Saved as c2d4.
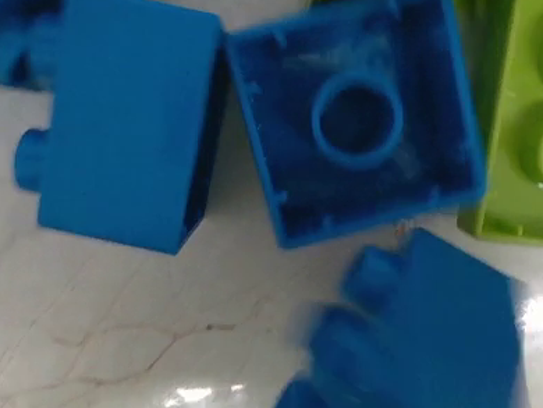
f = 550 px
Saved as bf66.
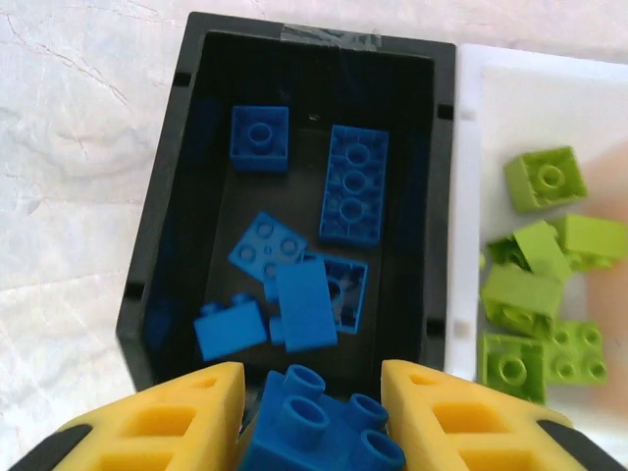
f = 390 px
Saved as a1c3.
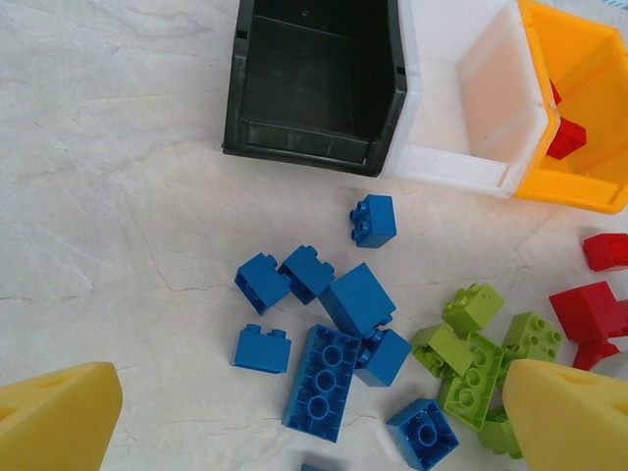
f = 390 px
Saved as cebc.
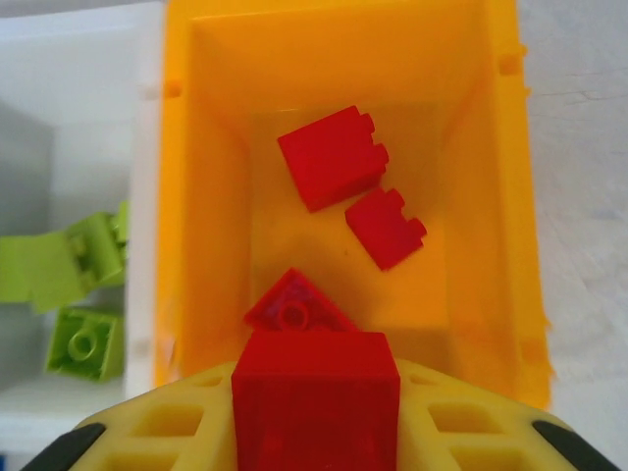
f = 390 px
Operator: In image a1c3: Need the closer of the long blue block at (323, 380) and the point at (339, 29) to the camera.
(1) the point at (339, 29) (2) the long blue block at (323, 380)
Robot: (2)
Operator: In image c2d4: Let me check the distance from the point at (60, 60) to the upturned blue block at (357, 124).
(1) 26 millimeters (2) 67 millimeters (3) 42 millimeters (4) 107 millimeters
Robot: (3)
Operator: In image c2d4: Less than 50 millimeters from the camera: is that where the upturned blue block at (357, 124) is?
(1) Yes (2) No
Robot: (2)
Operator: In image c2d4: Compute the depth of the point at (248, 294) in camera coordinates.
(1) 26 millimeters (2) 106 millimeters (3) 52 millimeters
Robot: (2)
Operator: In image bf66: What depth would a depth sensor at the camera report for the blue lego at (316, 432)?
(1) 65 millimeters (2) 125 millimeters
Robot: (1)
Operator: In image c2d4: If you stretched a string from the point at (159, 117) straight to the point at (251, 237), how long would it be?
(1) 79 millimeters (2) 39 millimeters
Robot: (2)
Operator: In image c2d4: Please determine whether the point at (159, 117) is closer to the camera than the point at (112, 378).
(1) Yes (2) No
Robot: (1)
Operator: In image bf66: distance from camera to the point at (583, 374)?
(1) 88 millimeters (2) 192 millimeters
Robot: (2)
